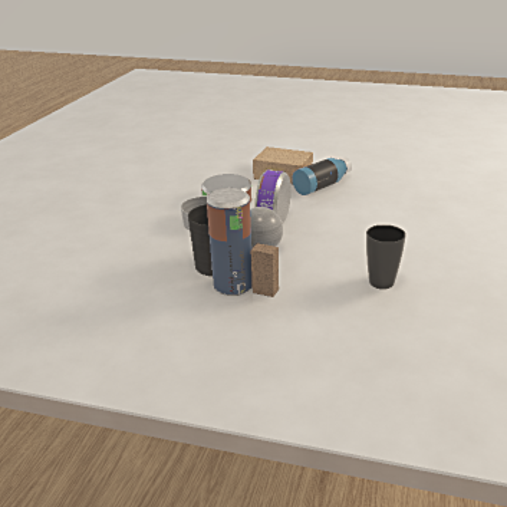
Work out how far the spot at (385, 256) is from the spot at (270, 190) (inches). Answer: around 9.0 inches
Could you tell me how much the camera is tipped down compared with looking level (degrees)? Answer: around 30°
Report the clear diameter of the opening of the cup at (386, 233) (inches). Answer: around 1.8 inches
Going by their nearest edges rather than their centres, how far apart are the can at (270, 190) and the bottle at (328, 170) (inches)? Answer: around 2.5 inches
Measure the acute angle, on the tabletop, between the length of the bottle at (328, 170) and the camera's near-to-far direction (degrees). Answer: around 50°
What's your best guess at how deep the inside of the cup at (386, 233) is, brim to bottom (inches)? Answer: around 2.6 inches
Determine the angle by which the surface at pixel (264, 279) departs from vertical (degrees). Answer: around 0°
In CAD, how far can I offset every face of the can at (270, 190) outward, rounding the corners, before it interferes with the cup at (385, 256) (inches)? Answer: around 6.9 inches
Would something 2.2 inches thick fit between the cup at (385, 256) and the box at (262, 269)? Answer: yes
